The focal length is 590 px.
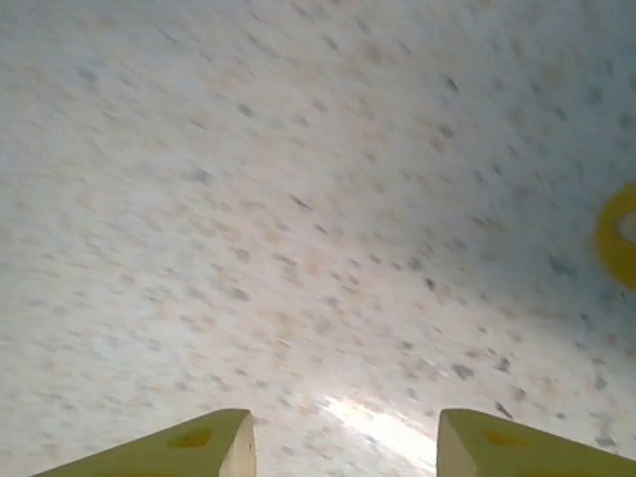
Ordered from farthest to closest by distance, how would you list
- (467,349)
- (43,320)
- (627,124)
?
(43,320), (467,349), (627,124)

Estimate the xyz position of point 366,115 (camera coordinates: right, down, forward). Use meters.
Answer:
(0.012, -0.031, 0.146)

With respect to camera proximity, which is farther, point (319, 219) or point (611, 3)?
point (319, 219)

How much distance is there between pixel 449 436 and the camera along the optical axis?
0.085 meters

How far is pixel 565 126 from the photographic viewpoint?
0.386 ft

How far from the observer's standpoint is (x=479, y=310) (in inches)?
5.16

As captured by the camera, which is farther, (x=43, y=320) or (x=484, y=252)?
(x=43, y=320)

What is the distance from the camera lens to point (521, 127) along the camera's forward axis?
123mm

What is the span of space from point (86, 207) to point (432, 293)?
0.464 feet

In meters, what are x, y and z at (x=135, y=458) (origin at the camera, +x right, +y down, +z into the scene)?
(-0.023, 0.028, 0.076)

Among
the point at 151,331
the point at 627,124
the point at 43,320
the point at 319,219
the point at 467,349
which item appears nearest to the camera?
the point at 627,124

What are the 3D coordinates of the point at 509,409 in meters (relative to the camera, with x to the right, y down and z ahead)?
(0.042, 0.037, 0.128)

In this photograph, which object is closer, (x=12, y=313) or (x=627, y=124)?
(x=627, y=124)

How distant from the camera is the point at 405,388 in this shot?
0.471ft

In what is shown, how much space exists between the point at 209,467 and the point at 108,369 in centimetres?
15.8

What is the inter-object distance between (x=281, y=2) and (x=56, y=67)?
114 millimetres

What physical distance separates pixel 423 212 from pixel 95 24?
14.6 cm

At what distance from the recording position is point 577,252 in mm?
118

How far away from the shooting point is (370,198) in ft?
0.481

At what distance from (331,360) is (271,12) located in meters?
0.096

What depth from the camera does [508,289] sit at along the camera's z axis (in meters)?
0.127

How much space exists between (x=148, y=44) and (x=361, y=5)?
0.084 meters

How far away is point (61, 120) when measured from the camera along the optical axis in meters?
0.228
